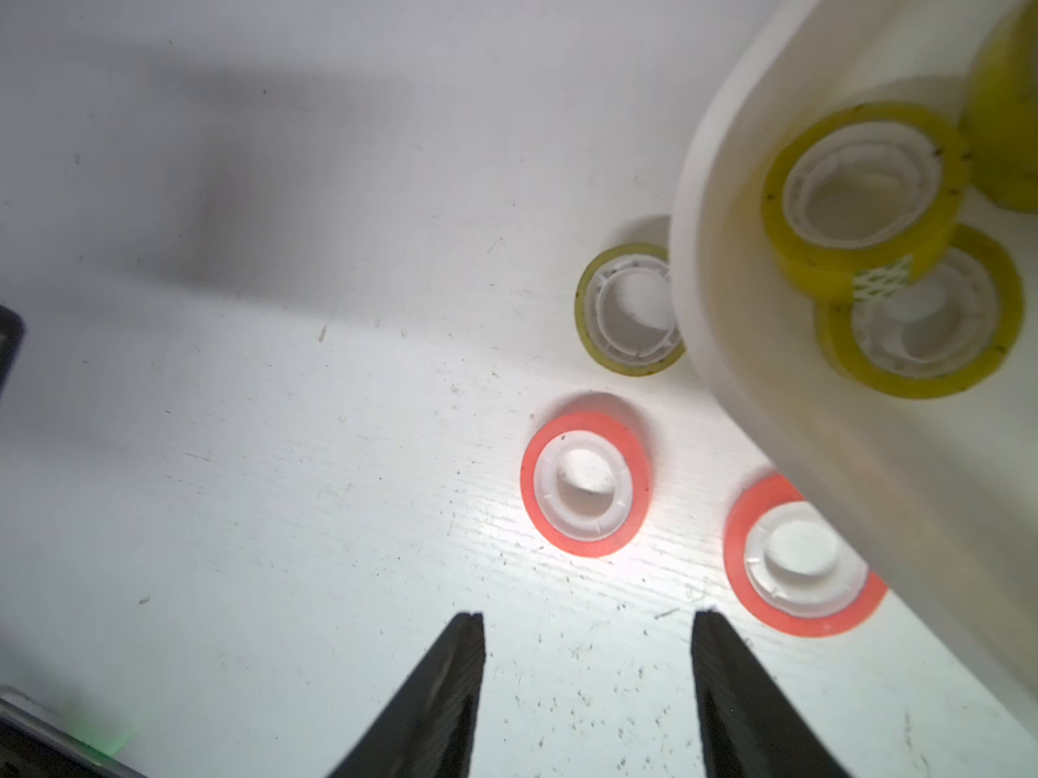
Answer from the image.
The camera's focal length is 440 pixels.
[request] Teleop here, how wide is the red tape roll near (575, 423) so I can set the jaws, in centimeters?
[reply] 5.2 centimeters.
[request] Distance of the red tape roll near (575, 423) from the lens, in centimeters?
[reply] 17.1 centimeters.
